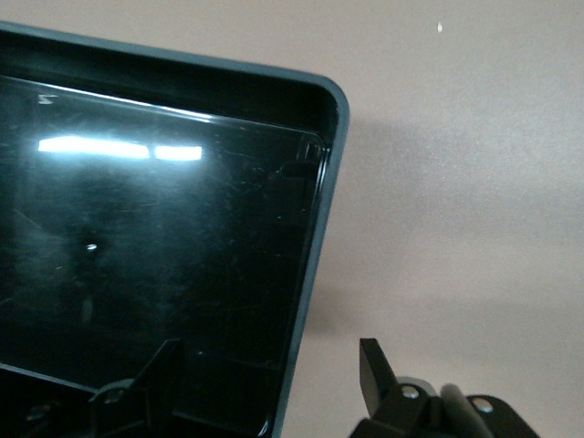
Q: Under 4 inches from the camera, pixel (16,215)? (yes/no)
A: No
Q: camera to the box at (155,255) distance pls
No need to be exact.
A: 10 inches
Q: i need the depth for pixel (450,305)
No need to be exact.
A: 9 inches
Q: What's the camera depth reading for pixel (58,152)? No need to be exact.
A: 10 inches
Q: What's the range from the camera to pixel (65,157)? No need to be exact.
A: 10 inches
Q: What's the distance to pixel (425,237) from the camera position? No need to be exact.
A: 9 inches
